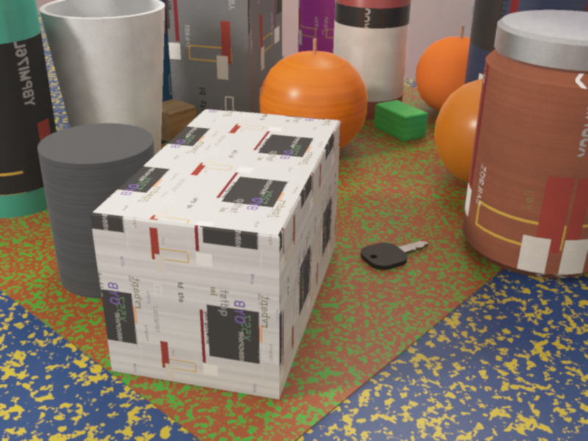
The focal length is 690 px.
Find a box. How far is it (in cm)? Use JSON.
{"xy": [220, 251], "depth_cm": 25.3}
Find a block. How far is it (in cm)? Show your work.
Pixel: (400, 120)
Edges: (375, 110), (425, 131)
Span in pixels = sqrt((425 - 375)^2 + (131 - 110)^2) = 54 px
Real span ≈ 4.4 cm
Depth = focal length * real span / span in pixels = 690 * 4.4 / 54 = 56.2 cm
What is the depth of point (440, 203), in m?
0.440
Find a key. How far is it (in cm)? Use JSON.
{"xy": [389, 254], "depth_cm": 37.7}
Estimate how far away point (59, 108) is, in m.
0.601
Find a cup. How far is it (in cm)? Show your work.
Pixel: (109, 60)
Edges: (57, 77), (162, 77)
Span in pixels = 162 - 57 = 105 px
Real span ≈ 6.4 cm
Depth = focal length * real span / span in pixels = 690 * 6.4 / 105 = 42.1 cm
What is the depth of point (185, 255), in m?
0.257
